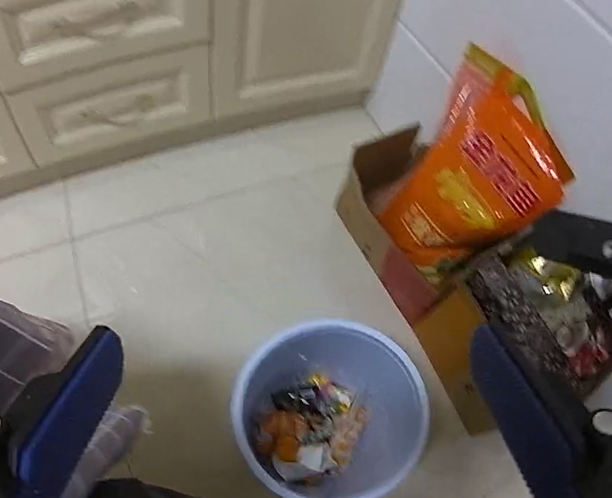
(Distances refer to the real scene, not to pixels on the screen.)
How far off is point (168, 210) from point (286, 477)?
0.585 m

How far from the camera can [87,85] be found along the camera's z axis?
2.373 feet

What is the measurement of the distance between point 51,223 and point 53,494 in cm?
94.6

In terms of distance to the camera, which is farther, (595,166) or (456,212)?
(456,212)

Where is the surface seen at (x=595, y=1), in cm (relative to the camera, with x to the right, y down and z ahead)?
(40.6, -32.7, 46.0)

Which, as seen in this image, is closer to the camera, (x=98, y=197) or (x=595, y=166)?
(x=595, y=166)

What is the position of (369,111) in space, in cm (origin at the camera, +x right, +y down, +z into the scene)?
(16.9, -35.6, 113.7)

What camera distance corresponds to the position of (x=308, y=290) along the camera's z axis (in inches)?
35.36

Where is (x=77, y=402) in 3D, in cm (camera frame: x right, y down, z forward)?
(-4.9, 3.4, 8.6)

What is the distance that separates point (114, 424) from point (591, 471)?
272mm

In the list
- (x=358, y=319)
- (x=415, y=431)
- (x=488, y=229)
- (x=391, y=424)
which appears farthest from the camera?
(x=358, y=319)

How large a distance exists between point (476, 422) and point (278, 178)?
666 mm

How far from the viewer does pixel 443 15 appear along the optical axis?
29.69 inches

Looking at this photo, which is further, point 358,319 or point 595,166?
point 358,319

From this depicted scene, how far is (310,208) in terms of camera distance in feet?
3.242

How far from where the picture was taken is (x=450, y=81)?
2.689ft

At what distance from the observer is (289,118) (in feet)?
3.539

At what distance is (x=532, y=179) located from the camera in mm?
663

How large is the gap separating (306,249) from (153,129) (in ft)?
1.350

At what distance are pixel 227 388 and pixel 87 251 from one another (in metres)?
0.398

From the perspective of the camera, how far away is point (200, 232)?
91.9 centimetres

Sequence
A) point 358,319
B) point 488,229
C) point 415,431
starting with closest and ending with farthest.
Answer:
point 415,431, point 488,229, point 358,319

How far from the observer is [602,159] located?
22.23 inches
